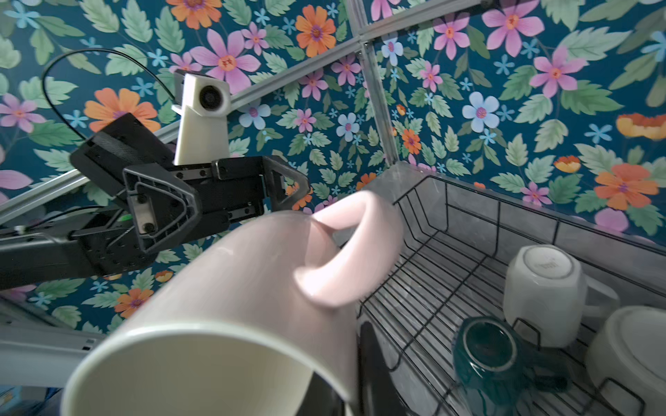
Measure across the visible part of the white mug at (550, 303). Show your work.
Physical span ~ 8.6 cm
Opposite edges: (534, 326), (580, 263)
Apparent span = sqrt((580 - 534)**2 + (326 - 263)**2) = 78 px
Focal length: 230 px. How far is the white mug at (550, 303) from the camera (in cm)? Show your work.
Depth = focal length * physical span / apparent span = 230 * 8.6 / 78 = 25.4 cm
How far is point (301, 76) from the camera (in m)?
0.630
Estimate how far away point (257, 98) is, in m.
0.598
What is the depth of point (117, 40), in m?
0.477
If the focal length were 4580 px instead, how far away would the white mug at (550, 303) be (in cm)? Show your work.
Depth = focal length * physical span / apparent span = 4580 * 8.6 / 78 = 505.0 cm
